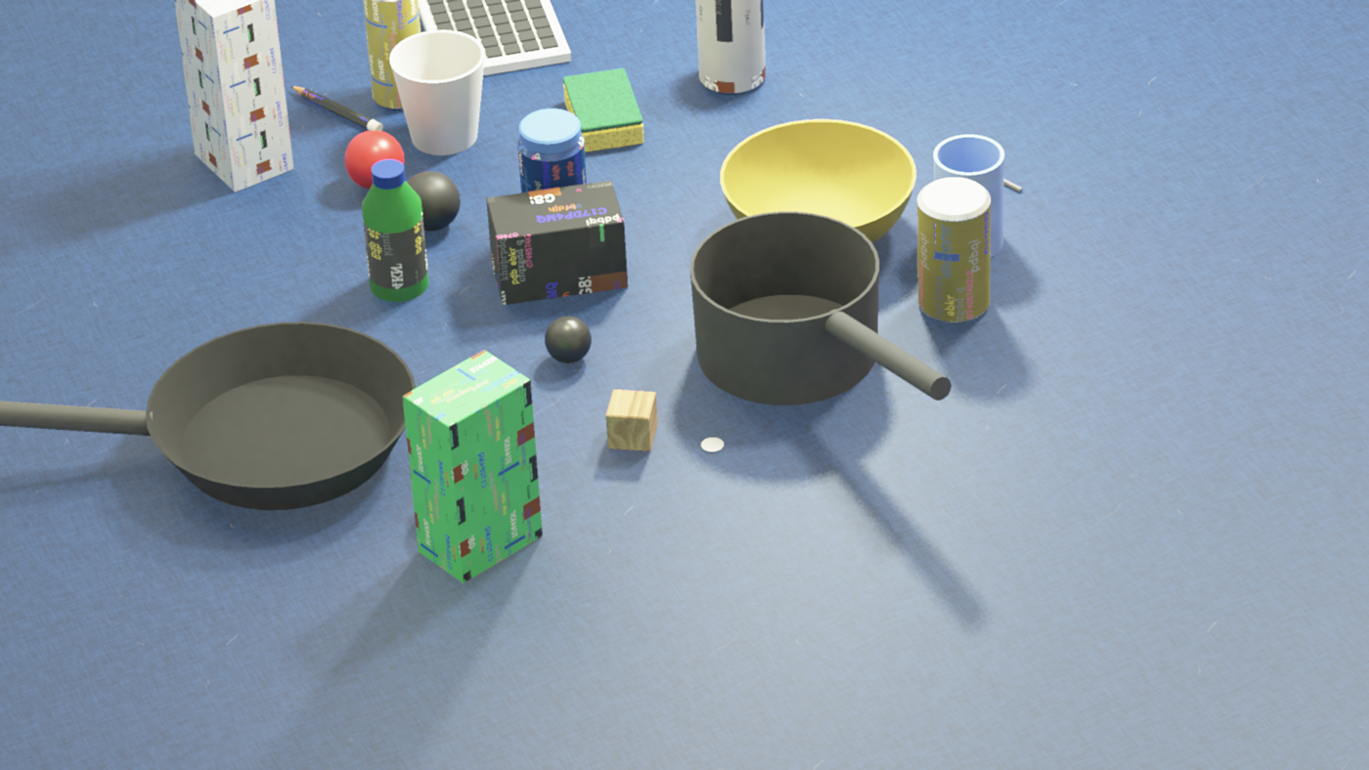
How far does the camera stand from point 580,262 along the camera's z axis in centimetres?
395.9

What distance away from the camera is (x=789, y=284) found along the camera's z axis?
12.974 ft

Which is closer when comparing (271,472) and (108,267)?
(271,472)

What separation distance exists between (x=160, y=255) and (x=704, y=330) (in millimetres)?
564

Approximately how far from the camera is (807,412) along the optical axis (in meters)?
3.826

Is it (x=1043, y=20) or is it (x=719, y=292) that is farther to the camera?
(x=1043, y=20)

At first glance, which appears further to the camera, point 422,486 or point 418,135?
point 418,135

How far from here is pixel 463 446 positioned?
3.577 meters

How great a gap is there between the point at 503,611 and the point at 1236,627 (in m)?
0.616

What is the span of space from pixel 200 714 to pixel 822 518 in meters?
0.568

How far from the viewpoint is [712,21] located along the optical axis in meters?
4.185

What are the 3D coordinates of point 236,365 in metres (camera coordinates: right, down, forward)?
(-0.406, -0.017, 3.882)

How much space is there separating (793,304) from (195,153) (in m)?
0.644

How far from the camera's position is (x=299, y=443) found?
3814mm

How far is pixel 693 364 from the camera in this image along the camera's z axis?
12.759 feet

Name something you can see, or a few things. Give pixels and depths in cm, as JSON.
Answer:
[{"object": "pot", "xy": [793, 311], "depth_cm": 394.1}, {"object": "ball", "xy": [436, 198], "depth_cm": 403.4}]

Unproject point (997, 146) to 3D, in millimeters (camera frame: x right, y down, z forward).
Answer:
(291, -222, 3973)

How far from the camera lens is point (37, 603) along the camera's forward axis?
3659mm
